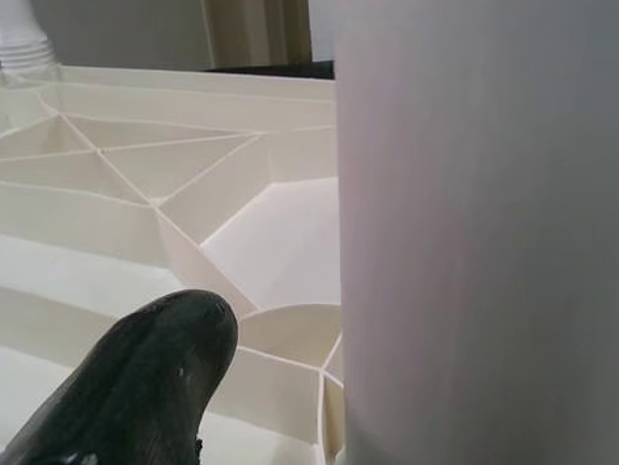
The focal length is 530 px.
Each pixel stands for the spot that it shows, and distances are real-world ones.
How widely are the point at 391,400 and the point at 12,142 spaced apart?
34.1 cm

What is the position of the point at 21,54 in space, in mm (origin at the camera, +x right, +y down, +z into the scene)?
(-206, -128, 397)

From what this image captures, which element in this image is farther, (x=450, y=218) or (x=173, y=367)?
(x=173, y=367)

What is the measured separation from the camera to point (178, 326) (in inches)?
3.10

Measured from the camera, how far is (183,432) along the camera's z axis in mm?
73

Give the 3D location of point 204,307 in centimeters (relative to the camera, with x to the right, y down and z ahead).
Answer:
(-1.7, 1.2, 8.8)

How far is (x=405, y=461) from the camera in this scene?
0.06 m

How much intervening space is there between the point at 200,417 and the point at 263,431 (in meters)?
0.07

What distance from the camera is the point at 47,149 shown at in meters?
0.35

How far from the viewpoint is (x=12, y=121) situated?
377 mm

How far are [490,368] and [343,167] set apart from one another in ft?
0.09

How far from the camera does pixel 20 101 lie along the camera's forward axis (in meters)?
0.39

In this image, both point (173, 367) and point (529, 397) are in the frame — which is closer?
point (529, 397)

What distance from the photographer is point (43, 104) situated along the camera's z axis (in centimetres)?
37.9

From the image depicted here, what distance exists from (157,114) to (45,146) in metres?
0.08

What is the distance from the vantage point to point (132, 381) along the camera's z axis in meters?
0.07

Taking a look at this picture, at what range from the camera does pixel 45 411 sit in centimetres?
6.2

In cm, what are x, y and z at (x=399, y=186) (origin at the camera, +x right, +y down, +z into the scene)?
(0.9, -0.5, 5.2)

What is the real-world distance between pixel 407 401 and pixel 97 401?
36 mm
